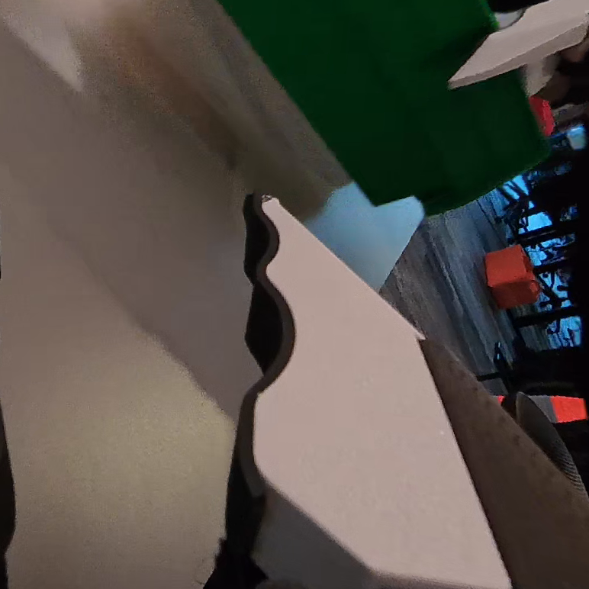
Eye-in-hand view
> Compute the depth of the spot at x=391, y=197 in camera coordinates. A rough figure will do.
Approximately 43 cm.
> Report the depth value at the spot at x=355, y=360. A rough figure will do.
Approximately 9 cm.
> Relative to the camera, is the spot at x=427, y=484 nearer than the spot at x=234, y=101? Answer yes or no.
Yes.
